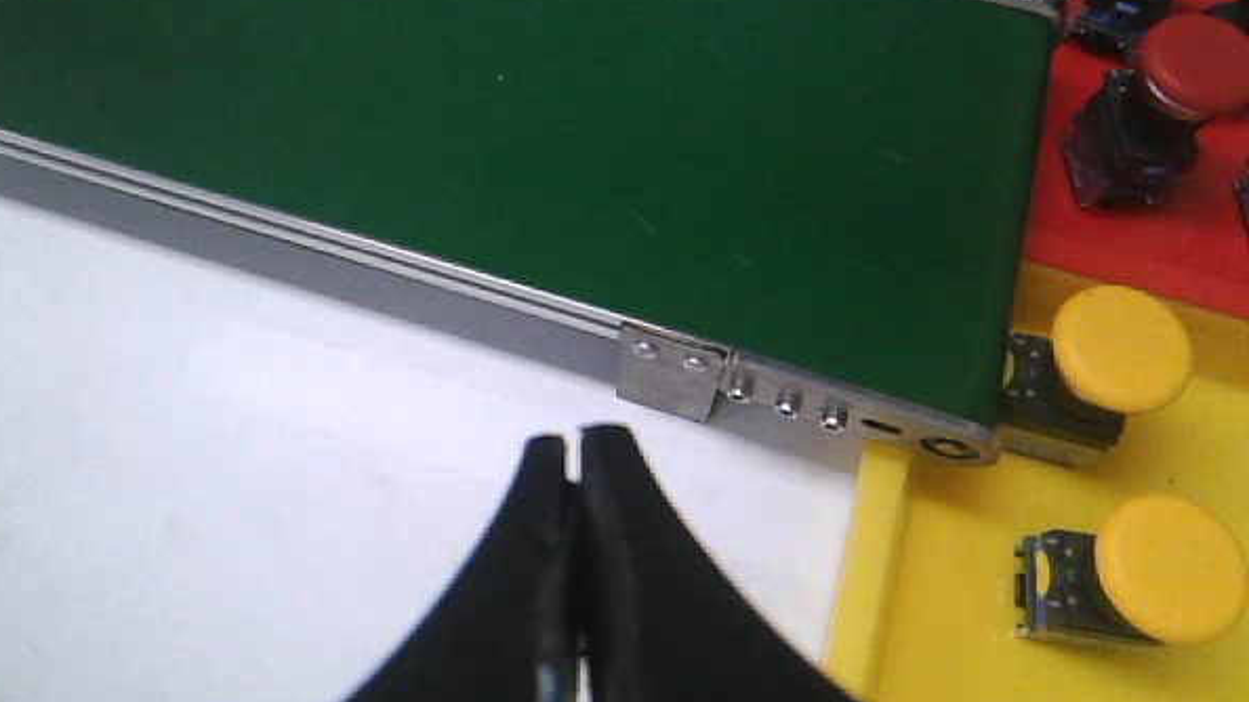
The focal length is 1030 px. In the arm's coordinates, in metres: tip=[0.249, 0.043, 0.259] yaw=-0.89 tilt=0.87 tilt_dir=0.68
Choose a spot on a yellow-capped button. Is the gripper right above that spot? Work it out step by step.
Yellow-capped button: pixel (1172, 568)
Going straight down, the gripper lands at: (595, 684)
Error right in the picture ≈ 0.149 m
Error up in the picture ≈ 0.026 m
Picture right, in the arm's axes = (cos(yaw), sin(yaw)) = (cos(-0.89), sin(-0.89)) = (0.629, -0.777)
Picture up, in the arm's axes = (-sin(yaw), cos(yaw)) = (0.777, 0.629)
Move = error right × picture right + error up × picture up = 0.149 × (0.629, -0.777) + 0.026 × (0.777, 0.629) = (0.114, -0.099) m
Target = tip + move = (0.249, 0.043) + (0.114, -0.099) = (0.363, -0.056) m
Length of the move = √(0.114² + (-0.099)²) = 0.151 m
Lined up (within 0.02 m)? 0.151 ≥ 0.02, so no
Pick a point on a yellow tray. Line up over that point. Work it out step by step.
Yellow tray: pixel (924, 644)
Going straight down, the gripper lands at: (595, 684)
Error right in the picture ≈ 0.106 m
Error up in the picture ≈ 0.017 m
Picture right, in the arm's axes = (cos(yaw), sin(yaw)) = (cos(-0.89), sin(-0.89)) = (0.629, -0.777)
Picture up, in the arm's axes = (-sin(yaw), cos(yaw)) = (0.777, 0.629)
Move = error right × picture right + error up × picture up = 0.106 × (0.629, -0.777) + 0.017 × (0.777, 0.629) = (0.080, -0.072) m
Target = tip + move = (0.249, 0.043) + (0.080, -0.072) = (0.329, -0.029) m
Length of the move = √(0.080² + (-0.072)²) = 0.108 m
Lined up already (within 0.02 m)? 0.108 ≥ 0.02, so no
